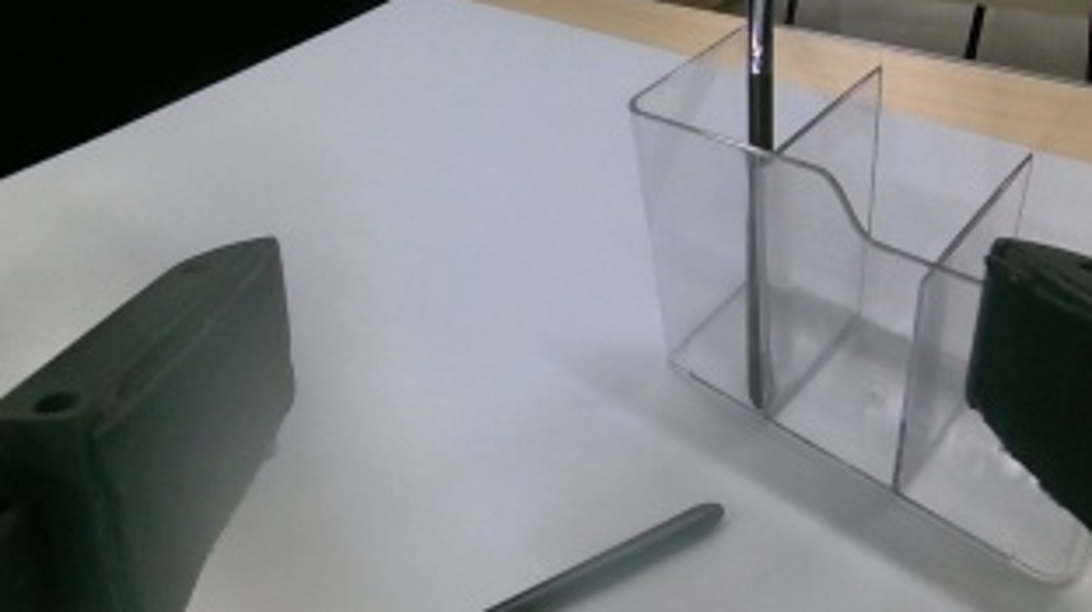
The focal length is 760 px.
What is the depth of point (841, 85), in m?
0.21
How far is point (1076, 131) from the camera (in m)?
0.18
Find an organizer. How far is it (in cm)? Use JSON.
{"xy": [925, 162], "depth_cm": 20.9}
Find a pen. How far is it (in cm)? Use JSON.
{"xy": [596, 571], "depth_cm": 20.5}
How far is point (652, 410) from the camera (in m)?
0.25
